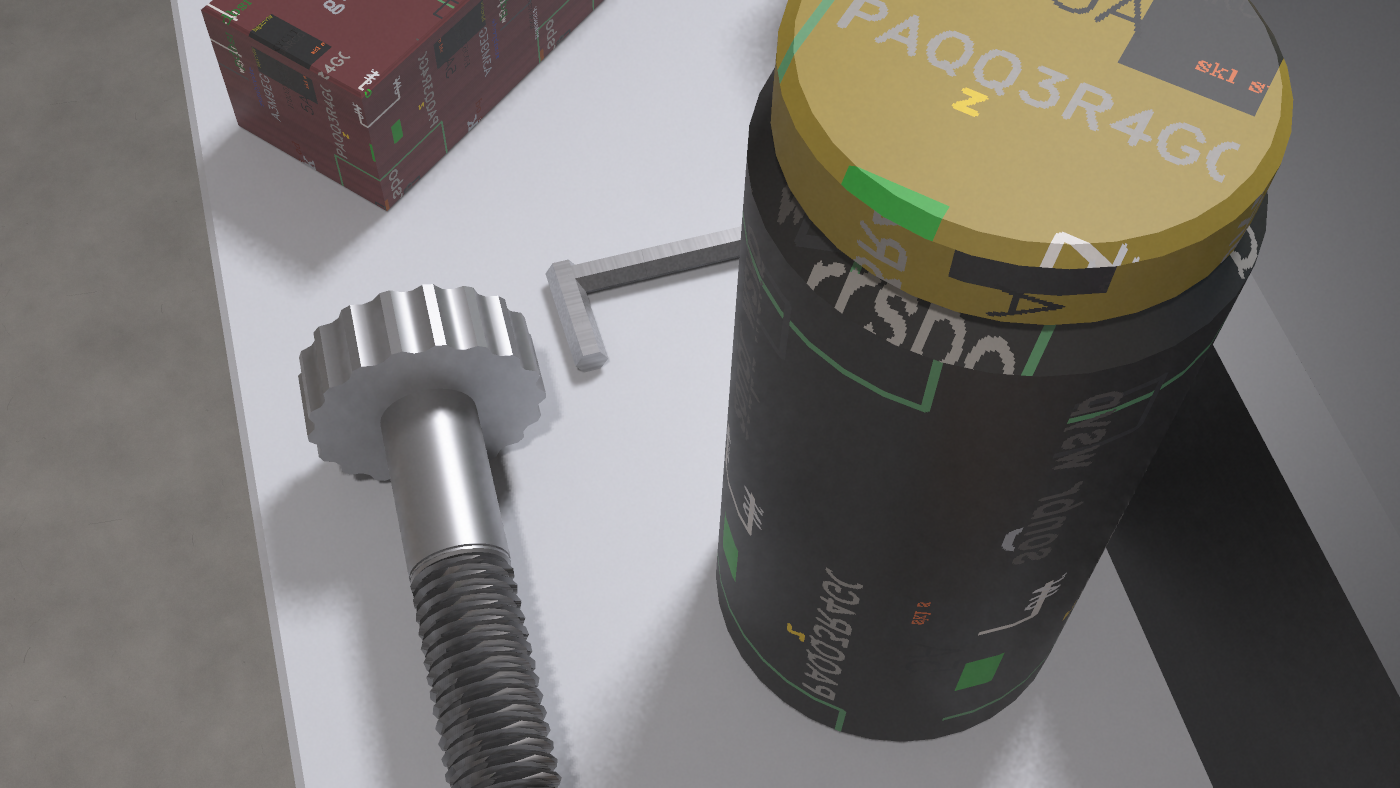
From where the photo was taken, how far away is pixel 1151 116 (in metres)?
0.19

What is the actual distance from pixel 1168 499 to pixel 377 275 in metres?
0.18

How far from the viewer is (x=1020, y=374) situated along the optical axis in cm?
19.1

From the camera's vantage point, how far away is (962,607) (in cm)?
24.7

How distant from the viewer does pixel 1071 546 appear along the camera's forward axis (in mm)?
239

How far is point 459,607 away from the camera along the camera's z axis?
0.927 feet

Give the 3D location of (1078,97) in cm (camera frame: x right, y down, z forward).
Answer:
(4.6, -3.6, 19.0)

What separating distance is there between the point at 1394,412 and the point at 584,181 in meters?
0.19

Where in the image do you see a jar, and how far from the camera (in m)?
[971, 326], 0.191 m

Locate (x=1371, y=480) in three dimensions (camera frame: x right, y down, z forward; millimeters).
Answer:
(145, 19, 335)

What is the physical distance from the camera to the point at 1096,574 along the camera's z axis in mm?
324

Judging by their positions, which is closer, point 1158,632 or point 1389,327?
point 1158,632

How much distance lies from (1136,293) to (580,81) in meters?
0.24

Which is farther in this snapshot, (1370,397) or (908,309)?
(1370,397)

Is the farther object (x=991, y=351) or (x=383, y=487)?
(x=383, y=487)

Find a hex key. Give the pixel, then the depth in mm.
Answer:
[621,272], 357 mm

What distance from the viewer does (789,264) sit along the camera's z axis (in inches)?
7.87

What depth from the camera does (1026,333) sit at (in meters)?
0.19

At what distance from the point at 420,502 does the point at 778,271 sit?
0.376ft
